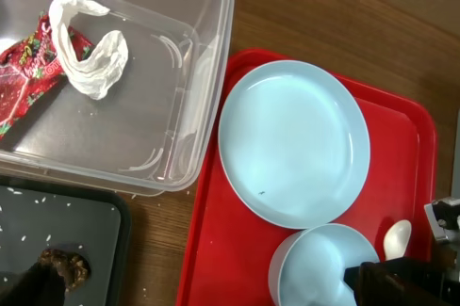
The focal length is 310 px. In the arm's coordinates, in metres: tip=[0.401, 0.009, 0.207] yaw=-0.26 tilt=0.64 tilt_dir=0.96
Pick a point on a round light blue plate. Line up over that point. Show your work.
Round light blue plate: at (294, 142)
Going straight down, the gripper lands at: (154, 232)
Error right in the picture ~ 0.154 m
Error up in the picture ~ 0.100 m
Picture right, in the arm's axes = (cos(yaw), sin(yaw)) = (cos(-0.26), sin(-0.26)) = (0.966, -0.257)
Picture up, in the arm's axes = (-sin(yaw), cos(yaw)) = (0.257, 0.966)
Move = error right * picture right + error up * picture up = 0.154 * (0.966, -0.257) + 0.100 * (0.257, 0.966) = (0.174, 0.057) m
New position = tip + move = (0.401, 0.009) + (0.174, 0.057) = (0.575, 0.066) m
Length of the move = sqrt(0.174**2 + 0.057**2) = 0.183 m
Lined up before moving (within 0.02 m)? 0.183 >= 0.02, so no
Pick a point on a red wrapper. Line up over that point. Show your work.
Red wrapper: at (25, 73)
Going straight down, the gripper lands at: (154, 232)
Error right in the picture ~ -0.119 m
Error up in the picture ~ 0.141 m
Picture right, in the arm's axes = (cos(yaw), sin(yaw)) = (cos(-0.26), sin(-0.26)) = (0.966, -0.257)
Picture up, in the arm's axes = (-sin(yaw), cos(yaw)) = (0.257, 0.966)
Move = error right * picture right + error up * picture up = -0.119 * (0.966, -0.257) + 0.141 * (0.257, 0.966) = (-0.079, 0.167) m
New position = tip + move = (0.401, 0.009) + (-0.079, 0.167) = (0.322, 0.176) m
Length of the move = sqrt((-0.079)**2 + 0.167**2) = 0.185 m
Lined up before moving (within 0.02 m)? 0.185 >= 0.02, so no
